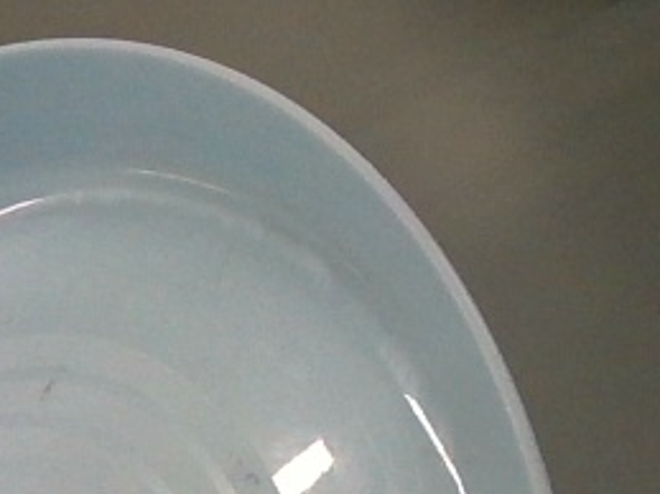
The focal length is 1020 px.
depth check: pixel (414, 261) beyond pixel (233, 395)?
Nope
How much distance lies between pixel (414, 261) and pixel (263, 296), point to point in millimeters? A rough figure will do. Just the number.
36
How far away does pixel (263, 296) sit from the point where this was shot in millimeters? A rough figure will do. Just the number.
136
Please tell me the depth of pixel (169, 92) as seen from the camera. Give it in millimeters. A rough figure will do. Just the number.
141
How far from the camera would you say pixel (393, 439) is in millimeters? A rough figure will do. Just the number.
119
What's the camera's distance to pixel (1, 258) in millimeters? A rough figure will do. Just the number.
164
